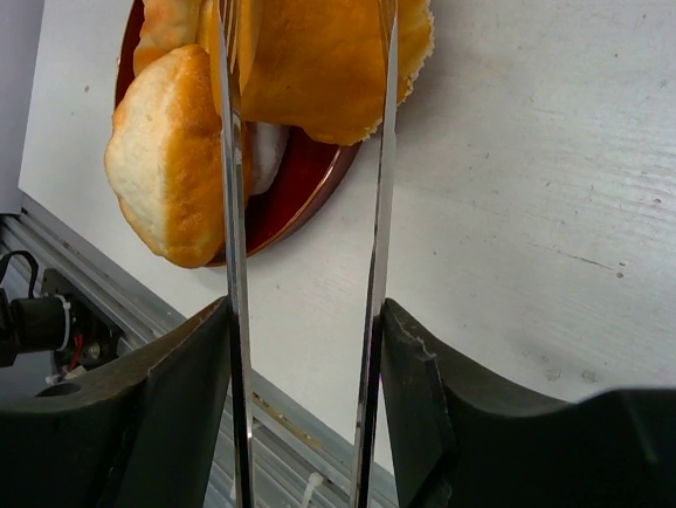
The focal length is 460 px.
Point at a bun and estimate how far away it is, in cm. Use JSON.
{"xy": [164, 157], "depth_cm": 26.4}
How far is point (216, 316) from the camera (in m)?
0.125
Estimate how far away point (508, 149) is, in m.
0.233
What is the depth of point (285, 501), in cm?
33.3
